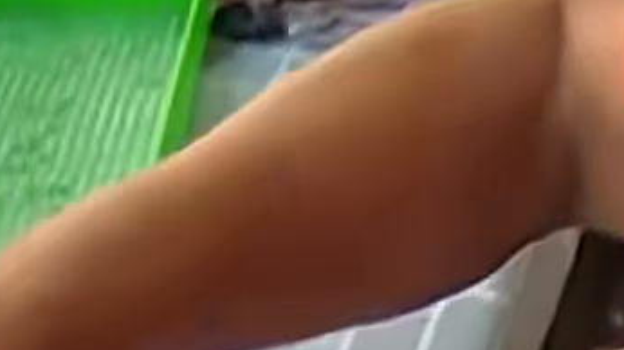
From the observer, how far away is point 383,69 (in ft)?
1.197

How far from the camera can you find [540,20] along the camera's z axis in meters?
0.387

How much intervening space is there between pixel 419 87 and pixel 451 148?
0.072ft

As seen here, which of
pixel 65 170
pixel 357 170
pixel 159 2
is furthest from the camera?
pixel 159 2

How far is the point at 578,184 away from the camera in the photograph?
395mm

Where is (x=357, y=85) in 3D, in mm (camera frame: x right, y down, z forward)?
(12, -24, 360)

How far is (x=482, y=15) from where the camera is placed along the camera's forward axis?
0.384m

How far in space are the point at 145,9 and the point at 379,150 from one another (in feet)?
1.168

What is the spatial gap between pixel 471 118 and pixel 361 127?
0.116ft

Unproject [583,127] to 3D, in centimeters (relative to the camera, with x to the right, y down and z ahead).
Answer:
(7.8, -1.4, 38.5)

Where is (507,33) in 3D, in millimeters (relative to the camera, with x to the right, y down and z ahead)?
(56, -41, 384)

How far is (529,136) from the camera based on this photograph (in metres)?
0.385

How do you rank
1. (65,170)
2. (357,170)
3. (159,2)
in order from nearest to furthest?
(357,170) < (65,170) < (159,2)

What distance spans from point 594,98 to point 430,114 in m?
0.048

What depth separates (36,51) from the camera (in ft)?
2.282

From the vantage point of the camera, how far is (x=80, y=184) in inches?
24.00

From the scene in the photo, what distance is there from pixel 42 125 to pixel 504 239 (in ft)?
0.992

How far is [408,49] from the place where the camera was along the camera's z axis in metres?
0.371

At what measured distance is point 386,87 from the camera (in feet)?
1.199

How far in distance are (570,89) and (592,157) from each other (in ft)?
0.071

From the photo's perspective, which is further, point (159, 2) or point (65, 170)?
point (159, 2)

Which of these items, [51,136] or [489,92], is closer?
[489,92]
